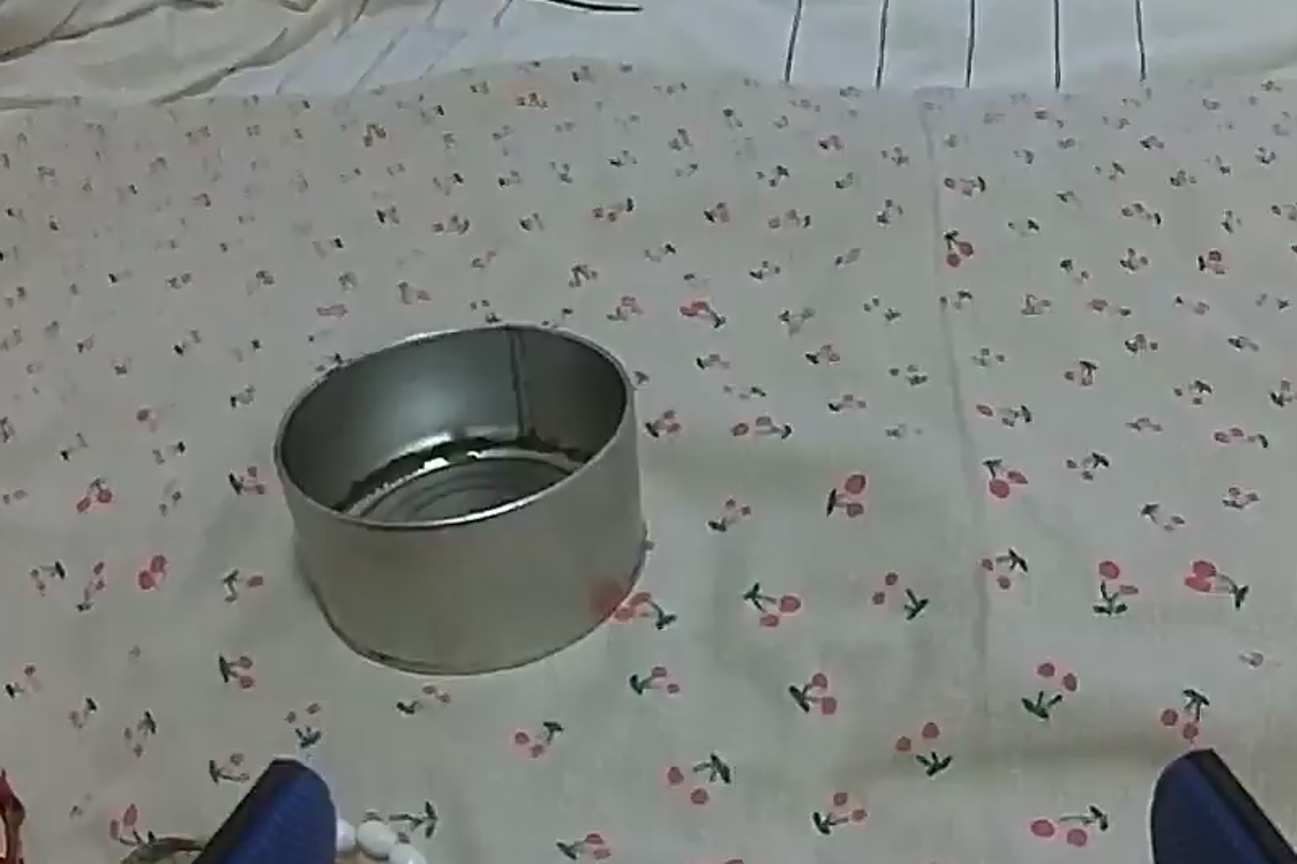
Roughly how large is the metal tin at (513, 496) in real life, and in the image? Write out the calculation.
Real span ≈ 8.8 cm
Endpoints: (291, 518), (637, 485)
Span in the image = √((637 − 291)² + (518 − 485)²) = 348 px
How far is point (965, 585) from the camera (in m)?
0.246
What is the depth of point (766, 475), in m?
0.299
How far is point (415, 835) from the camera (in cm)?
20.8
